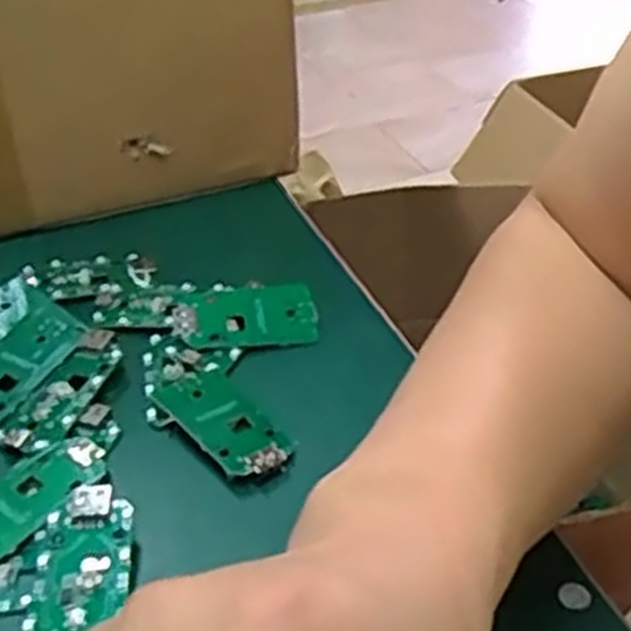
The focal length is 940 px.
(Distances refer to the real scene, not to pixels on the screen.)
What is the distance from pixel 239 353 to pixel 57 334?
0.079 meters

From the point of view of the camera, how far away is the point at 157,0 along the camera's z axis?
0.460m

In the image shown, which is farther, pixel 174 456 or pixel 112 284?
pixel 112 284

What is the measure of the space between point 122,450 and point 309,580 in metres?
0.225

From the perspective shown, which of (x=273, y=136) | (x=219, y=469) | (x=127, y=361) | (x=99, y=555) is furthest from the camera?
(x=273, y=136)

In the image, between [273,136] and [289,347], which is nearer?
[289,347]

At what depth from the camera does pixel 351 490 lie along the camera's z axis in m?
0.224

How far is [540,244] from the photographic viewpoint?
32.1cm

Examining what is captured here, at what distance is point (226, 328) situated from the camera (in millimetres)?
423

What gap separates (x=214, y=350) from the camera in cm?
41.5

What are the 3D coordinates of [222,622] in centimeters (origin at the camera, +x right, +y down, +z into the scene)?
(-1.4, 4.6, 14.7)

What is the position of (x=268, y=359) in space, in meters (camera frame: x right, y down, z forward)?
(-0.020, 0.019, 0.416)

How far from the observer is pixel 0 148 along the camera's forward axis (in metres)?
0.473

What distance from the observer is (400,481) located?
224mm

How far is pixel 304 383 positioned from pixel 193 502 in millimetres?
76

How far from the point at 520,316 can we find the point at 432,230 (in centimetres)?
61.2

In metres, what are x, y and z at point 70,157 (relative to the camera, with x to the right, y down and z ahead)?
(-0.127, -0.082, 0.489)

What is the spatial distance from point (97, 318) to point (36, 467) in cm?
9.5

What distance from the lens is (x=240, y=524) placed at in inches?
13.64

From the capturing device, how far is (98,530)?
13.07 inches

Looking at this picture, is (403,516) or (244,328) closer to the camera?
(403,516)

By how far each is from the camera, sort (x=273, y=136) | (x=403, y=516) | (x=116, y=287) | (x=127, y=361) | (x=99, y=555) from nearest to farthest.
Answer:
(x=403, y=516)
(x=99, y=555)
(x=127, y=361)
(x=116, y=287)
(x=273, y=136)

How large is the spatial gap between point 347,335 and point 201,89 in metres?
0.166
